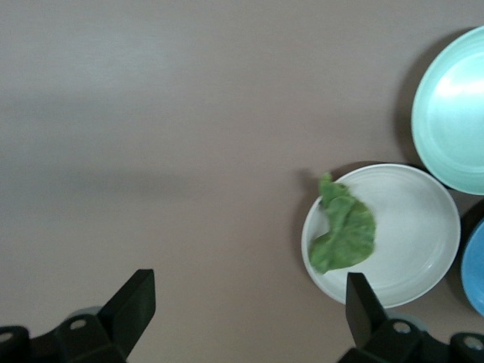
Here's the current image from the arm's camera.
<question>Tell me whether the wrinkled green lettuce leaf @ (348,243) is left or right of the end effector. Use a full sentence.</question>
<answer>Measured against the claw, the wrinkled green lettuce leaf @ (348,243) lies right.</answer>
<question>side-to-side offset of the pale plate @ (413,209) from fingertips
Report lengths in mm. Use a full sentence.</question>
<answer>The off-center distance of the pale plate @ (413,209) from the gripper centerline is 194 mm right.</answer>
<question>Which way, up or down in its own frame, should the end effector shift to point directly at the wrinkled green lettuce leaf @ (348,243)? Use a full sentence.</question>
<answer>In the tool frame, the vertical direction toward the wrinkled green lettuce leaf @ (348,243) is down.</answer>
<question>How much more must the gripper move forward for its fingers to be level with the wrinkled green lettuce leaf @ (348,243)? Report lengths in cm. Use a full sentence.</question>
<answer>Moving straight along its axis, the tool tip reaches the level of the wrinkled green lettuce leaf @ (348,243) after 25.4 cm.</answer>
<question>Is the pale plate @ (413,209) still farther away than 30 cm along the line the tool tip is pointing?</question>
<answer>nope</answer>
